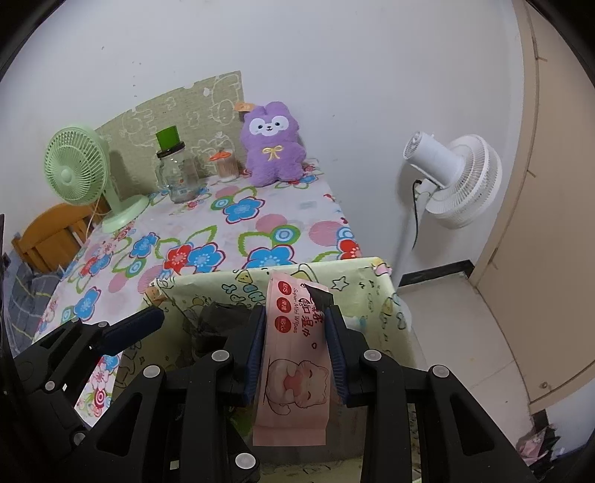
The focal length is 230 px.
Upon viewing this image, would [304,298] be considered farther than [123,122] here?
No

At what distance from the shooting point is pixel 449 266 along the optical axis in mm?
1045

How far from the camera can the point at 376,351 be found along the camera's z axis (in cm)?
7.9

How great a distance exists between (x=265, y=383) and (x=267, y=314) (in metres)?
0.034

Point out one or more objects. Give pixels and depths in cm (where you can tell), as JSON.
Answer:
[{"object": "glass jar", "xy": [174, 170]}, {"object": "green fan", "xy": [78, 166]}, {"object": "purple plush", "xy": [272, 145], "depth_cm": 45.6}, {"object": "flowered counter", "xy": [223, 223], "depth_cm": 40.2}]

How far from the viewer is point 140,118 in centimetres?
44.5

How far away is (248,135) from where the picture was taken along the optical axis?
466 mm

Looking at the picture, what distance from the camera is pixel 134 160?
52.2 cm

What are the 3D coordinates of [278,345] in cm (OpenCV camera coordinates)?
(-0.8, 4.2, 10.0)

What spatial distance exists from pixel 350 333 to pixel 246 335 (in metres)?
0.044

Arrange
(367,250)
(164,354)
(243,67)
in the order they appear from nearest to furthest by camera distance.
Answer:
(164,354)
(243,67)
(367,250)

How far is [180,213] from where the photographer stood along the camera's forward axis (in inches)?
18.19

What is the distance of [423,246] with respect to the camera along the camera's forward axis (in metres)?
0.923

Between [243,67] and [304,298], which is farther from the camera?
[243,67]

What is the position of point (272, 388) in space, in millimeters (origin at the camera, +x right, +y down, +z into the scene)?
(-10, 59, 89)

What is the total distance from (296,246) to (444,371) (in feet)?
0.918

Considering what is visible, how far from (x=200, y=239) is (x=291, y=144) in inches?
11.12

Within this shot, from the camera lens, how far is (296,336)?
0.351 feet
